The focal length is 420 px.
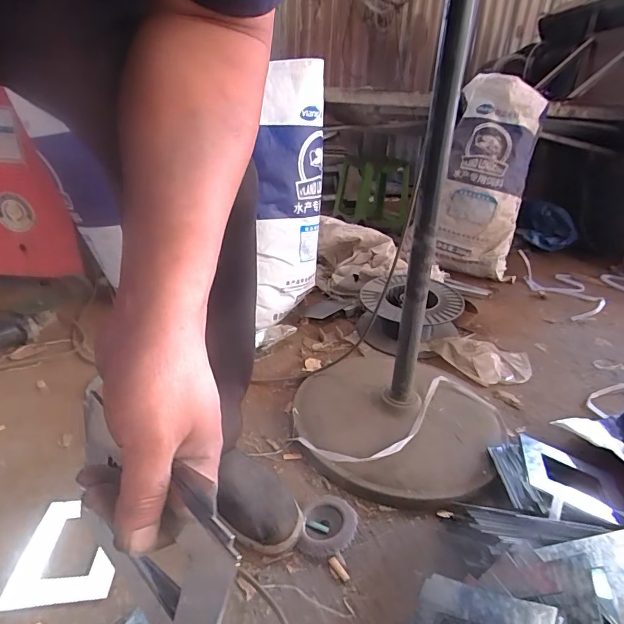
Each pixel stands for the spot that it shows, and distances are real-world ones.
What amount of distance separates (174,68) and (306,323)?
38.09 inches

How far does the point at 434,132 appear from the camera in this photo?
0.596 metres

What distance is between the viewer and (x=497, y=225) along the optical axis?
1554 mm

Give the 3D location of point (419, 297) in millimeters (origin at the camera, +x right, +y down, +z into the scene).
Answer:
(178, -24, 695)

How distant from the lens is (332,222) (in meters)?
1.415

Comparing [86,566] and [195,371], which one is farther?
[86,566]

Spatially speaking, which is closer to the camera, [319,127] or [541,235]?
[319,127]

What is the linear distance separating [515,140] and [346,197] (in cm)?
118.7

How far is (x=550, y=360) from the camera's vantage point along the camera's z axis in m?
1.126

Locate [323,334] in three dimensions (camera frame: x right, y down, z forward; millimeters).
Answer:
(32, 61, 1154)

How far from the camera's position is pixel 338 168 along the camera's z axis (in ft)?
8.724

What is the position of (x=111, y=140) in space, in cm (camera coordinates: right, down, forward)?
(-20.5, -17.5, 43.0)

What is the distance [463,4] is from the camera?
1.706 feet

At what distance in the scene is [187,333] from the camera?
235 millimetres

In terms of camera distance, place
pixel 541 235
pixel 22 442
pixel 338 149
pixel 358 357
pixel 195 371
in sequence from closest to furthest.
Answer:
pixel 195 371, pixel 22 442, pixel 358 357, pixel 541 235, pixel 338 149

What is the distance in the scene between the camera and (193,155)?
0.883ft

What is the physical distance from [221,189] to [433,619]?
0.475 meters

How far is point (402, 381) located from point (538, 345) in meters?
0.655

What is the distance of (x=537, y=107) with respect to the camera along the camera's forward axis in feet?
4.774

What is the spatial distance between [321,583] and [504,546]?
229mm

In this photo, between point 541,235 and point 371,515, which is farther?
point 541,235

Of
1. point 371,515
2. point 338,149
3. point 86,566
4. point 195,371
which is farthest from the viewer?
point 338,149

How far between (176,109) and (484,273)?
1.537 metres
